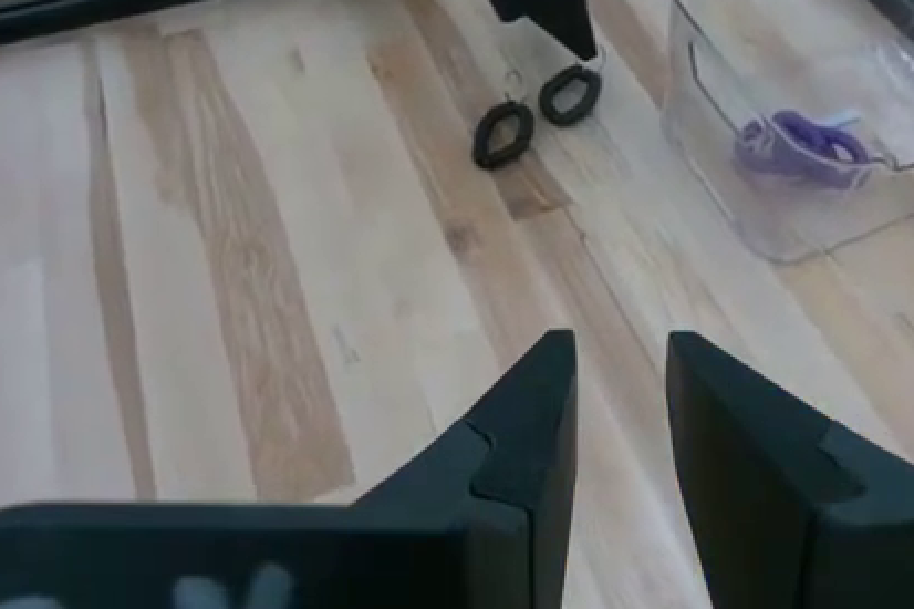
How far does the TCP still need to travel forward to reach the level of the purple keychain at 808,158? Approximately 0.351 m
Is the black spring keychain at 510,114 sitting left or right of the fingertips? Left
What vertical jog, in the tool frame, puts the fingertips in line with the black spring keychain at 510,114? 0.041 m down
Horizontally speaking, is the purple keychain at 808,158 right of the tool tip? Yes
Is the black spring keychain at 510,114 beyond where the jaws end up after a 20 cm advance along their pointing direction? Yes
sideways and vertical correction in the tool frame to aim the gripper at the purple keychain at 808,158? 0.151 m right; 0.061 m down
